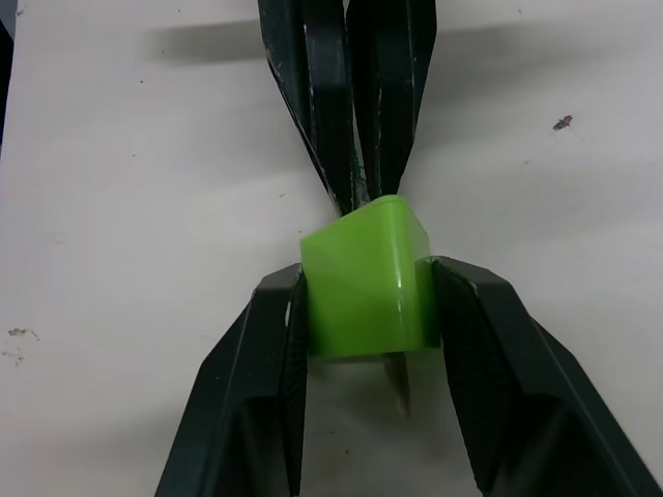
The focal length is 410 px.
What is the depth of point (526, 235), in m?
0.10
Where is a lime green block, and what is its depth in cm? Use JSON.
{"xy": [367, 263], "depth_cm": 8.0}
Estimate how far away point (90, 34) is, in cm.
12.5
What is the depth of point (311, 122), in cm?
8.1
